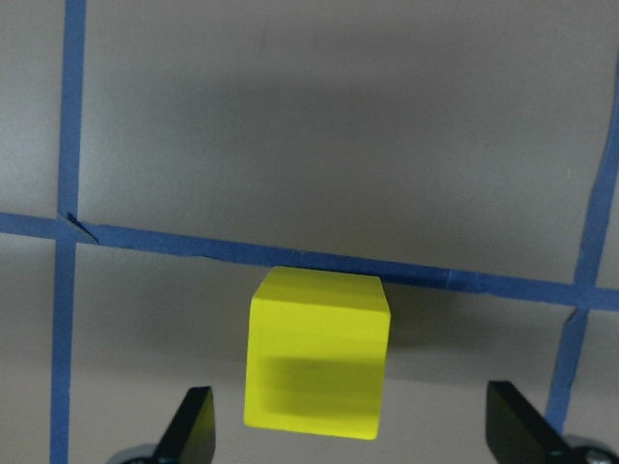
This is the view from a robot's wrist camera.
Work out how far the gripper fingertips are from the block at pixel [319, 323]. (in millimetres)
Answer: The gap is 27 millimetres.
